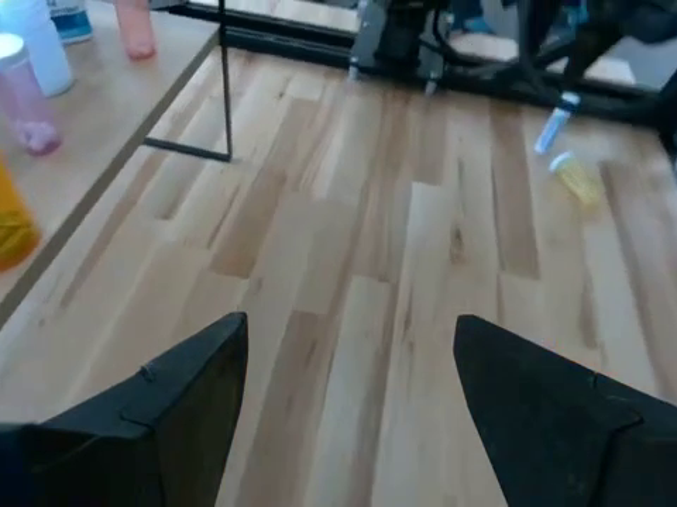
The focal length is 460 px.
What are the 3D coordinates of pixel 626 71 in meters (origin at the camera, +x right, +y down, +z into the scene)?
(0.440, -0.279, 0.713)

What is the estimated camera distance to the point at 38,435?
3.6cm

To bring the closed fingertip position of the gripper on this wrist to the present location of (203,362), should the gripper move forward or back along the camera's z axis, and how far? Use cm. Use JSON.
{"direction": "back", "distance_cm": 3.4}

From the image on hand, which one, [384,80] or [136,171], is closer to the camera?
[136,171]

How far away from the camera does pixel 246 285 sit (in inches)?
15.83

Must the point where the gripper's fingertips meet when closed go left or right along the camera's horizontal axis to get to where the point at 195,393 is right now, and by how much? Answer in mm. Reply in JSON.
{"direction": "left", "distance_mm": 28}

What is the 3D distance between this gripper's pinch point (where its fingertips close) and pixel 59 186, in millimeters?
223

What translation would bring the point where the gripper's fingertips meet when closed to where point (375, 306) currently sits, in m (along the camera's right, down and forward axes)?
(0.027, 0.027, 0.295)

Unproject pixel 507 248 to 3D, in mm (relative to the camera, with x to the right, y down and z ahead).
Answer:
(169, -5, 466)

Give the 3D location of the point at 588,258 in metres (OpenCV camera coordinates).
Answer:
(0.253, 0.005, 0.471)

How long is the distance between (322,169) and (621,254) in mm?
325

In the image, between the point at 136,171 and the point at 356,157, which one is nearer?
the point at 136,171

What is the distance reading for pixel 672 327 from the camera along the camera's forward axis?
430mm

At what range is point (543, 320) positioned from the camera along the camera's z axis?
0.42m

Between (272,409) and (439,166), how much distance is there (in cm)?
33.6

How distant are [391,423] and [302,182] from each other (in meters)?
0.26

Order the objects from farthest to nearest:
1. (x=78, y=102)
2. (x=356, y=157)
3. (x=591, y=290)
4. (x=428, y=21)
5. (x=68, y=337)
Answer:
(x=428, y=21) → (x=356, y=157) → (x=591, y=290) → (x=68, y=337) → (x=78, y=102)

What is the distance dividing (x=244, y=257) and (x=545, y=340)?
277mm

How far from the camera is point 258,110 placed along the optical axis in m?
0.56

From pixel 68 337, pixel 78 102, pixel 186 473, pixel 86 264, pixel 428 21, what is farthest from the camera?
pixel 428 21

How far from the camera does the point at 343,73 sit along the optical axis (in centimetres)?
63.8

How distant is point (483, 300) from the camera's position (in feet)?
1.39

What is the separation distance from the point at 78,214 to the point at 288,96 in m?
0.40

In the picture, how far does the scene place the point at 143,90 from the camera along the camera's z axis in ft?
1.04

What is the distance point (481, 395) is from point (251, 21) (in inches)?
27.53

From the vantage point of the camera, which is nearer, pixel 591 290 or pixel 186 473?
pixel 186 473

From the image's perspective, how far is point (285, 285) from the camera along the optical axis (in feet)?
1.34
